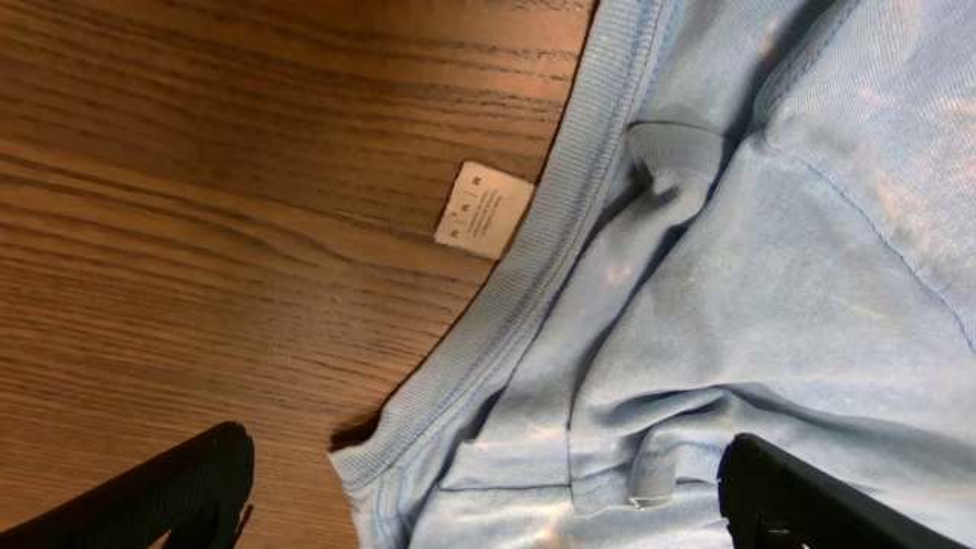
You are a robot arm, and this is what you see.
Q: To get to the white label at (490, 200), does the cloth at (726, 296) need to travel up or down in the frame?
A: up
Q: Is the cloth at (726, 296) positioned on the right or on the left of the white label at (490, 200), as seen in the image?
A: right
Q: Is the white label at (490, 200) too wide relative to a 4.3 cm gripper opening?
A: no
